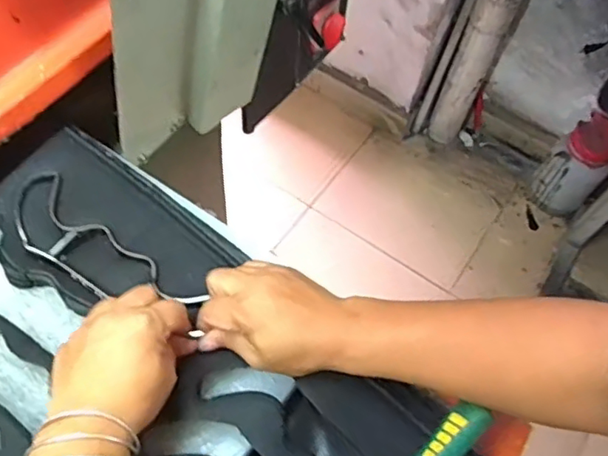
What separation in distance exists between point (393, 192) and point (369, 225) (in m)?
0.17

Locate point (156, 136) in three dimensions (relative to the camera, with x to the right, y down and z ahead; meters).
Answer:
(-0.171, -0.106, 0.685)

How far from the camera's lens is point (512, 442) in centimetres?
47.7

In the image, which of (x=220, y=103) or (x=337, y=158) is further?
(x=337, y=158)

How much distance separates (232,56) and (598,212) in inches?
53.00

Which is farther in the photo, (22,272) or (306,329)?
(22,272)

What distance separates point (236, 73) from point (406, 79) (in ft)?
4.25

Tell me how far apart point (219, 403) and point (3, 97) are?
311mm

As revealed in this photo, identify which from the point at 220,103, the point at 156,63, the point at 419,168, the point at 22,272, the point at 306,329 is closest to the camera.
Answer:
the point at 306,329

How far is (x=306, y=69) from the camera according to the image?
34.06 inches

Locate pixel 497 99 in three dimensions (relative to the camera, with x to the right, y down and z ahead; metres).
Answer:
(0.653, -0.432, 1.978)

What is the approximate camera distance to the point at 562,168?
5.655 ft

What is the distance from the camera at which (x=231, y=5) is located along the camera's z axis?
21.34 inches

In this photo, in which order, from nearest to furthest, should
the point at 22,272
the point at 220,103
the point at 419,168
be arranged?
the point at 22,272, the point at 220,103, the point at 419,168

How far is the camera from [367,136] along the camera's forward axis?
194.1 centimetres

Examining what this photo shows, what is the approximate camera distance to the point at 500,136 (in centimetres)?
205.5

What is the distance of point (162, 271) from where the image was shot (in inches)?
19.33

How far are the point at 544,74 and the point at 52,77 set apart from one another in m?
1.62

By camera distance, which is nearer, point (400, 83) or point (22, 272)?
point (22, 272)

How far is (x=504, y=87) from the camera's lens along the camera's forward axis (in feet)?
6.33

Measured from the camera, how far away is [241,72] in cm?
65.5

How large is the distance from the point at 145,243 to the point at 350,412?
225 millimetres

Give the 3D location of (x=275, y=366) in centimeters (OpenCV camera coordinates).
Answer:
(-2.1, 10.3, 42.7)
